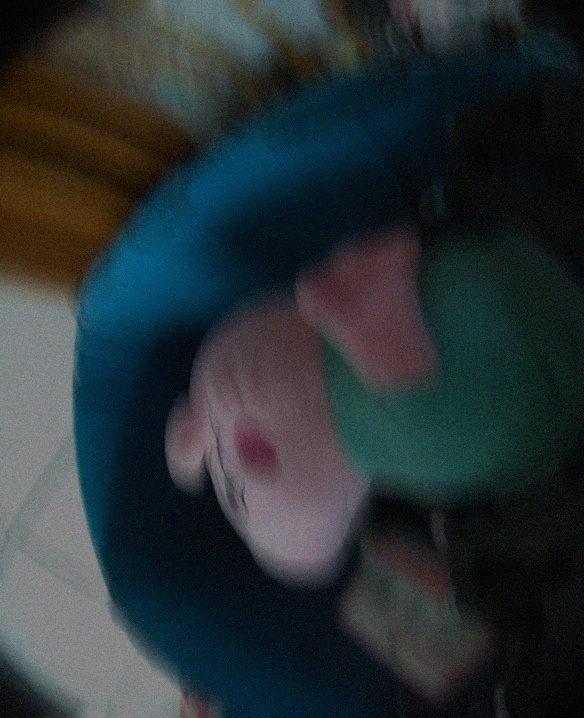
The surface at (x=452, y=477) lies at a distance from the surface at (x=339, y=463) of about 4 cm.
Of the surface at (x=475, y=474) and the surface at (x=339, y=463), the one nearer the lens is the surface at (x=475, y=474).
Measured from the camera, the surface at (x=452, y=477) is 7 cm away.
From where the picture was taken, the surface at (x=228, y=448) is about 10 cm away.
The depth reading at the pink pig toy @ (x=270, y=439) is 10 cm.
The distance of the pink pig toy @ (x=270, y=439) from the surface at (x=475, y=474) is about 7 cm.
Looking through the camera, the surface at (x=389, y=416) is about 7 cm away.
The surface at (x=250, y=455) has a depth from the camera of 10 cm.
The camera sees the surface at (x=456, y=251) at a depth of 7 cm.
